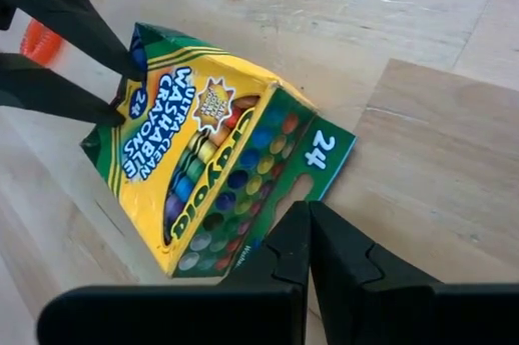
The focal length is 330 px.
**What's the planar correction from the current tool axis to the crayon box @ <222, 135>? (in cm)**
You'd move 3.1 cm to the left and 2.6 cm up.

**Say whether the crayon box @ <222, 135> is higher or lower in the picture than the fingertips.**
In the picture, the crayon box @ <222, 135> appears higher than the fingertips.

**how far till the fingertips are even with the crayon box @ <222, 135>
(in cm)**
1.2 cm ahead.

